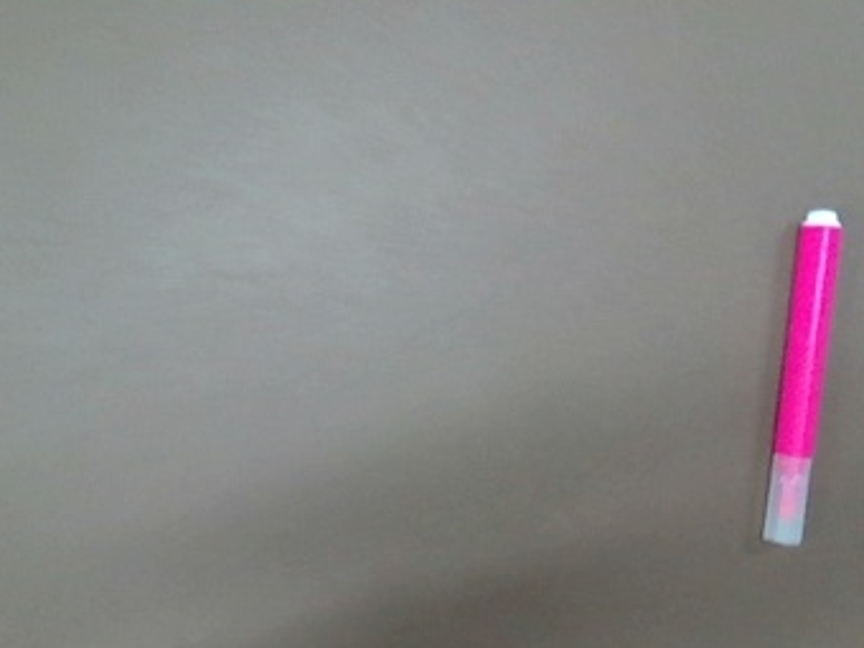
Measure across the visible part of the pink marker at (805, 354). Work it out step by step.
Real size ≈ 13.2 cm
Edges: (783, 545), (823, 209)
Size in the image = √((823 − 783)² + (545 − 209)²) = 338 px
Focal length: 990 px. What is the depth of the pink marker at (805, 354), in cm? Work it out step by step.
Depth = focal length × real size ÷ size in the image = 990 × 13.2 ÷ 338 = 38.7 cm
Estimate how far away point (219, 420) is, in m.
0.371
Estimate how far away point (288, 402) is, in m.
0.372
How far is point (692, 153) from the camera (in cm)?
37.3
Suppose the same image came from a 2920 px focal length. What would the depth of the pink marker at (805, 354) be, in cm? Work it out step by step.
Depth = focal length × real size ÷ size in the image = 2920 × 13.2 ÷ 338 = 114.0 cm
